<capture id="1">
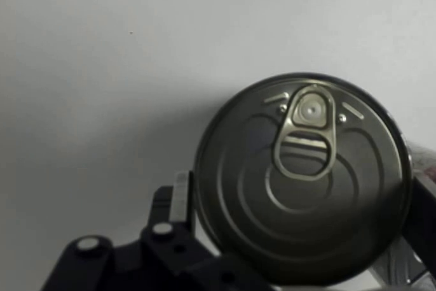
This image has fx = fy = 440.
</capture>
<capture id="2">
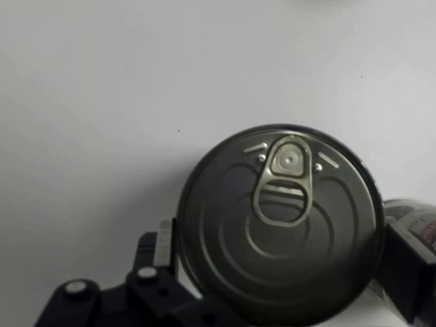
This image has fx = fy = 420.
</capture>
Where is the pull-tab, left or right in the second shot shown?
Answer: right
